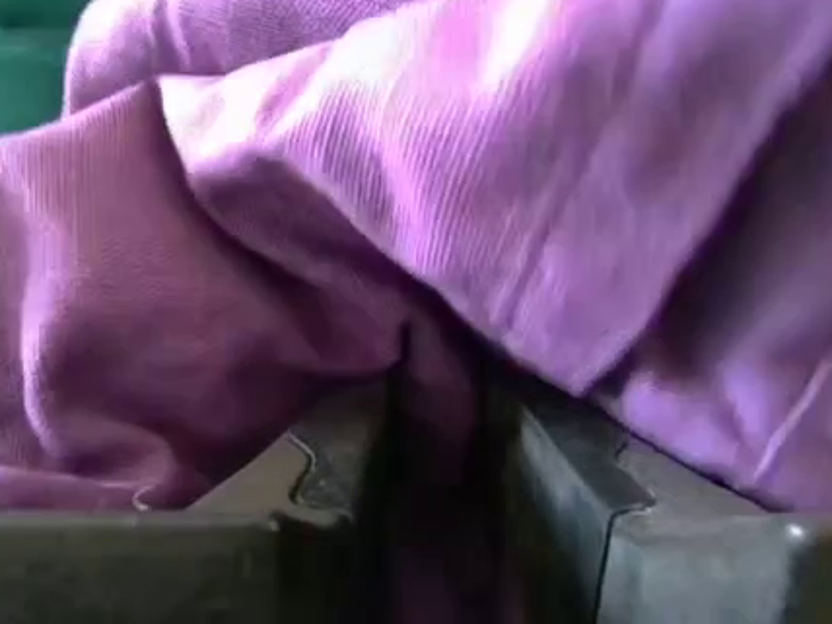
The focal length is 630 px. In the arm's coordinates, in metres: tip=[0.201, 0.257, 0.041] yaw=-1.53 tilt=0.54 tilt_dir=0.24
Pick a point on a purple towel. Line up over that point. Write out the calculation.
Purple towel: pixel (537, 179)
Going straight down, the gripper lands at: (444, 390)
Error right in the picture: about 0.012 m
Error up in the picture: about 0.023 m
Picture right, in the arm's axes = (cos(yaw), sin(yaw)) = (cos(-1.53), sin(-1.53)) = (0.041, -0.999)
Picture up, in the arm's axes = (-sin(yaw), cos(yaw)) = (0.999, 0.041)
Move = error right * picture right + error up * picture up = 0.012 * (0.041, -0.999) + 0.023 * (0.999, 0.041) = (0.023, -0.011) m
Target = tip + move = (0.201, 0.257) + (0.023, -0.011) = (0.224, 0.246) m
Length of the move = sqrt(0.023^2 + (-0.011)^2) = 0.025 m
Lined up before the move (within 0.02 m)? 0.025 >= 0.02, so no
